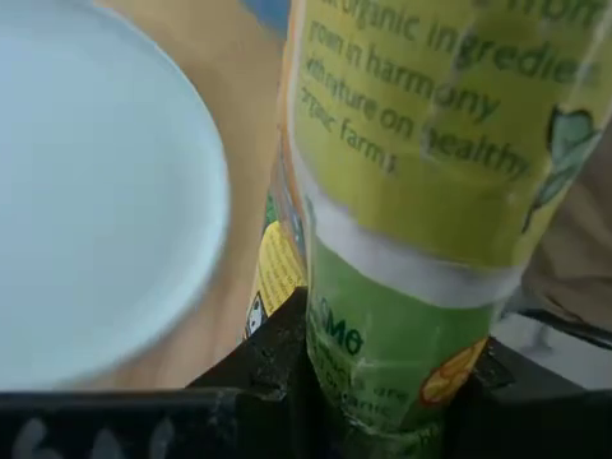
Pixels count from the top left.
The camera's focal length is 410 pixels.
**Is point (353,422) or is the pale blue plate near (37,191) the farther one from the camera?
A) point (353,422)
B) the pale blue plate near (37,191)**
B

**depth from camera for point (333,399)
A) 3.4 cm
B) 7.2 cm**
B

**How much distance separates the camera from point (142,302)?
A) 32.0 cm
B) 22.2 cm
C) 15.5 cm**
A

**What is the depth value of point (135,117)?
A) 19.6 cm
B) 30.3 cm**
B

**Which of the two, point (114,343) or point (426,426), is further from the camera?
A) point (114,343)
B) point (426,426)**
A

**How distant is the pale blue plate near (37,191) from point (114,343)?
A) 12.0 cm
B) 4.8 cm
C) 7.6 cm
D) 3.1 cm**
A

